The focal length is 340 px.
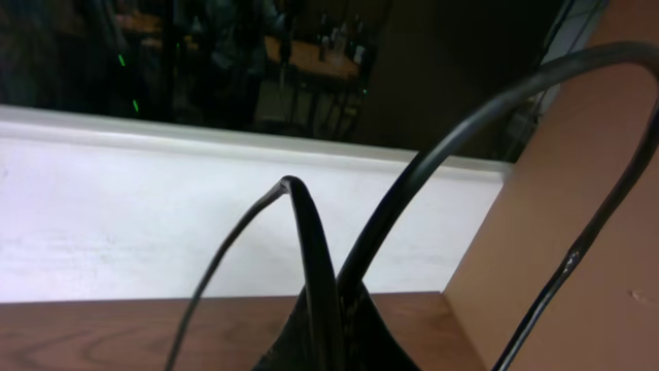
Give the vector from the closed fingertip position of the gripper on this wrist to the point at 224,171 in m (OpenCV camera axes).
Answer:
(-0.175, -0.056, 0.483)

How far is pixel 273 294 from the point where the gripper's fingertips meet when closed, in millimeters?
722

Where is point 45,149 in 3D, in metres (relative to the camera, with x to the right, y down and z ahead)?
(-0.418, -0.051, 0.493)

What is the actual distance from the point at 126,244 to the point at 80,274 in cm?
11.0

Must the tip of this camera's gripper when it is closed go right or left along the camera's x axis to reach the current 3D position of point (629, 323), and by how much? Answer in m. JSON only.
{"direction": "right", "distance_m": 0.451}

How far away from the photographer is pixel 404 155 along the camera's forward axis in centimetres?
69.1

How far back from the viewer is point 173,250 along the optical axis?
2.108 feet

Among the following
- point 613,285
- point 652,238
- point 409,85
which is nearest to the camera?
point 652,238

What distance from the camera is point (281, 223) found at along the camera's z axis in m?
0.664

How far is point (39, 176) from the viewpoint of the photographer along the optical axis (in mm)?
510

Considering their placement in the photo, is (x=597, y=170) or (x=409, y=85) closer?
(x=597, y=170)

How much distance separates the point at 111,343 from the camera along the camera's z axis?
60.7cm

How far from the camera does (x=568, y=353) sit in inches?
22.52

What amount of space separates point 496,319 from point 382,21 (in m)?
1.016

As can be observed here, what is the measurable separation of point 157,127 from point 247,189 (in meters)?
0.180

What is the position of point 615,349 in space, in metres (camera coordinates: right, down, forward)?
(0.443, 0.254, 0.508)

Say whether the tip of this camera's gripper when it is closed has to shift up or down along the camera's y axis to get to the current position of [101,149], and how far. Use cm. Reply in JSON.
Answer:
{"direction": "up", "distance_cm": 8.7}

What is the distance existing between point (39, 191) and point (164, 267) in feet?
0.801

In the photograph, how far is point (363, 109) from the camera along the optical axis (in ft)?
4.429

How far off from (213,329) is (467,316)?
59.0 cm

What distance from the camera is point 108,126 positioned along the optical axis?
51.8 centimetres

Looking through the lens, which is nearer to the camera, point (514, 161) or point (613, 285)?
point (613, 285)

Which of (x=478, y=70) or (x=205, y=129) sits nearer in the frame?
(x=205, y=129)

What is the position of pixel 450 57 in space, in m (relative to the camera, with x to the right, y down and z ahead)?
(0.481, -0.491, 1.289)

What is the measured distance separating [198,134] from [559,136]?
25.82 inches

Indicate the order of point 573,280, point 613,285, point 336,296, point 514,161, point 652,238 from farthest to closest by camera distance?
point 514,161 > point 573,280 > point 613,285 > point 652,238 > point 336,296

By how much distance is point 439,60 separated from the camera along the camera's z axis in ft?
4.235
